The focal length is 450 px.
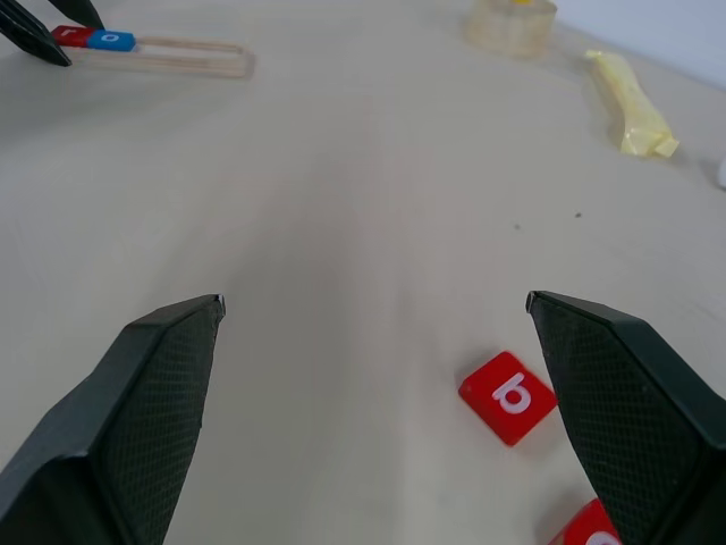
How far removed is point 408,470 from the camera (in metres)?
0.169

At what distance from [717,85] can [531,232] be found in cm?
40.9

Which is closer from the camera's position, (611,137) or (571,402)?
(571,402)

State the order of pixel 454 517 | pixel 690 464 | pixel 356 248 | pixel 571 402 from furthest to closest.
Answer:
pixel 356 248 > pixel 454 517 > pixel 571 402 > pixel 690 464

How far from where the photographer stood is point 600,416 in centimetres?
7.4

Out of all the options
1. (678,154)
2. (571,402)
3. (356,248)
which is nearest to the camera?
(571,402)

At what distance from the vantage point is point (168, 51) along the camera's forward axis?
1.304 feet

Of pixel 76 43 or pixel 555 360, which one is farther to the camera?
pixel 76 43

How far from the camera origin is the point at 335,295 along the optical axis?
0.772 feet

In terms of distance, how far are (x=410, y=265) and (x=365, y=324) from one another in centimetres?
5.3

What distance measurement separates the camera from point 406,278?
248 mm

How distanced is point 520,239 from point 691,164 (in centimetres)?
20.2

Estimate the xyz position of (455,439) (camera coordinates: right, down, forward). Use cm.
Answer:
(4.0, 6.8, 17.9)

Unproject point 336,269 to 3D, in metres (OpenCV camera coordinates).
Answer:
(-0.011, -0.001, 0.250)

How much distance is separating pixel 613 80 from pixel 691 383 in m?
0.484

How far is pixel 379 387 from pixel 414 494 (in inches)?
1.82

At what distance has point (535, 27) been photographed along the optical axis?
0.492 meters

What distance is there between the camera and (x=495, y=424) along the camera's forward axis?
0.183m

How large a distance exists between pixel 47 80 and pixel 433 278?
339 millimetres

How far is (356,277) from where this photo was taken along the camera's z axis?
24.6cm

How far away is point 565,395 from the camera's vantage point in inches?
3.44

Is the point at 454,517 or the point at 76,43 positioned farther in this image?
the point at 76,43

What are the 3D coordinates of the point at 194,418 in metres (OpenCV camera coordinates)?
(-0.030, 0.027, 0.083)
